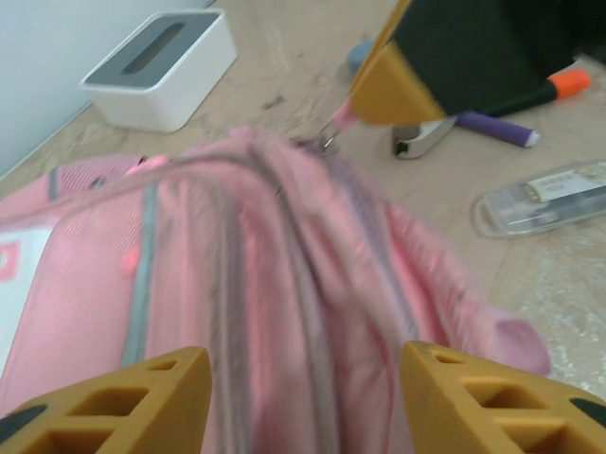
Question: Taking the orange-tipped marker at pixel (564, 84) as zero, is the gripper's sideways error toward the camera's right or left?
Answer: left

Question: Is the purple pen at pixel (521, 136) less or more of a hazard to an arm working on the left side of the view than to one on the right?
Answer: less

